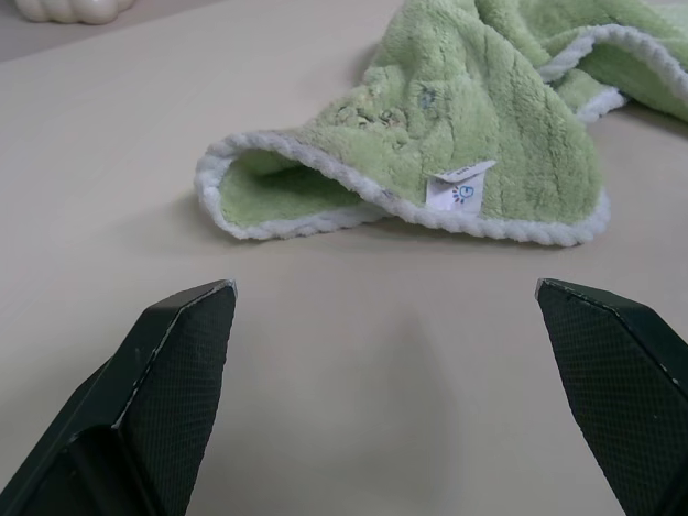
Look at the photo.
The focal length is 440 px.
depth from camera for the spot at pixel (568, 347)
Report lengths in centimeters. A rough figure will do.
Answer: The camera is 9cm from the spot at pixel (568, 347).
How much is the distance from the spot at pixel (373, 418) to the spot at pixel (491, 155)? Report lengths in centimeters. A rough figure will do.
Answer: Approximately 12cm.
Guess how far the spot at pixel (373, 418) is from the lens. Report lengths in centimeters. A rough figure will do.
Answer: 12cm from the camera.
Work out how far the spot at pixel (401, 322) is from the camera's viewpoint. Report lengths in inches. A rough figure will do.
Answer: Depth: 6in.
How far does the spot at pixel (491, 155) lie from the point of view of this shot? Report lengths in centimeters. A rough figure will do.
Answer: Its depth is about 18cm.
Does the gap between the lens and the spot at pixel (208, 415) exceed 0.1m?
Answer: No
